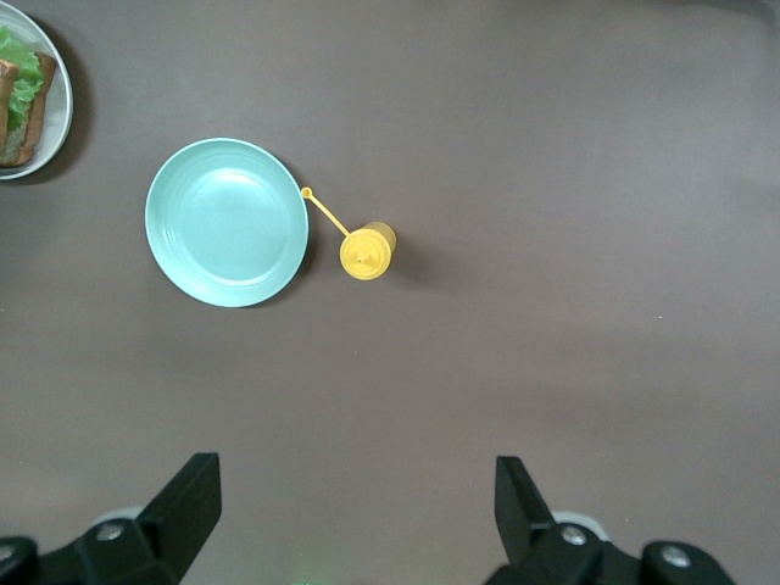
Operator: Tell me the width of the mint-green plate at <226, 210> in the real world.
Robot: 19.8 centimetres.
